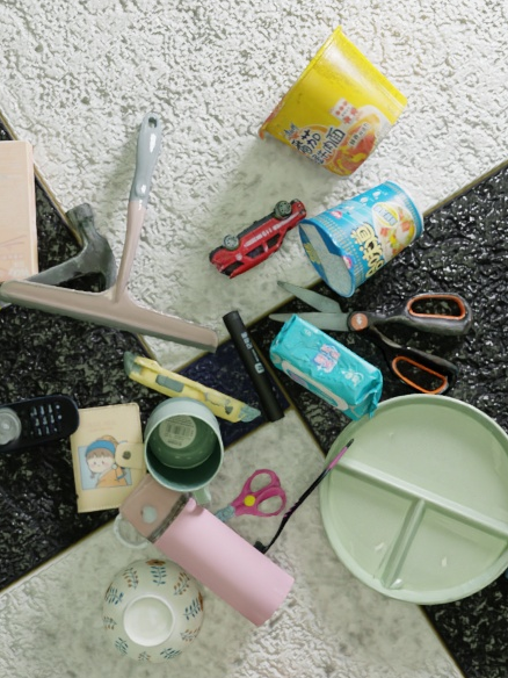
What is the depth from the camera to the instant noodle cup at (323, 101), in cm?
113.8
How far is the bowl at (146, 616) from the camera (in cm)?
116.3
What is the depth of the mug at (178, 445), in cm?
113.9
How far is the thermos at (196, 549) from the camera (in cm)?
115.0
